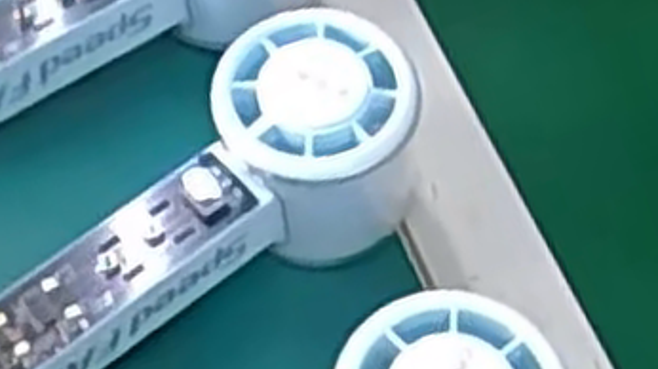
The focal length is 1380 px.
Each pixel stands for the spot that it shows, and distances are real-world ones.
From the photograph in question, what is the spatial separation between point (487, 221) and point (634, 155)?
0.784m

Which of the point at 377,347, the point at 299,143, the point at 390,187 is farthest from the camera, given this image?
the point at 390,187

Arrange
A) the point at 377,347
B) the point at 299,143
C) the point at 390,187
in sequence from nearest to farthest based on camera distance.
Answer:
the point at 377,347 → the point at 299,143 → the point at 390,187

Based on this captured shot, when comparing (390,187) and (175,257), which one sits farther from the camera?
(390,187)

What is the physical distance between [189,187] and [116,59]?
0.089 meters

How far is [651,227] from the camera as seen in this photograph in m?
1.269

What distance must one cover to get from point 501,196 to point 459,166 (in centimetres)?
1.6

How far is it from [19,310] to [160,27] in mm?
125

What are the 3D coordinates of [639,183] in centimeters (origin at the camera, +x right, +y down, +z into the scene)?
(28.2, -0.1, 125.4)

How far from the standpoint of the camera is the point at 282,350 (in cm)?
40.9

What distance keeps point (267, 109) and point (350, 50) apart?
3.2 cm

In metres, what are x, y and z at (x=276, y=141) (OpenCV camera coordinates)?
(-0.015, -0.012, 0.383)

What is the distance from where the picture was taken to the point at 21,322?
369mm

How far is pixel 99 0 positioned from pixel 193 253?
10.0 centimetres

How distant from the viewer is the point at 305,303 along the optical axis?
16.40 inches

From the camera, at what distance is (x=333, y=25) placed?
1.311 feet

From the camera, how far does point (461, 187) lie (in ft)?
1.442

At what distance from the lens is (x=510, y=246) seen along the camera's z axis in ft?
1.409

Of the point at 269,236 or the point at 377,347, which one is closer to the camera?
the point at 377,347

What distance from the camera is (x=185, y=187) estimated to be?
0.385m

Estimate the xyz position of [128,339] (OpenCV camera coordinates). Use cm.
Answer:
(-5.6, 4.3, 38.5)

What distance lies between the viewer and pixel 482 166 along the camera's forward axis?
1.448ft

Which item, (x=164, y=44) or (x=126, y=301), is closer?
(x=126, y=301)
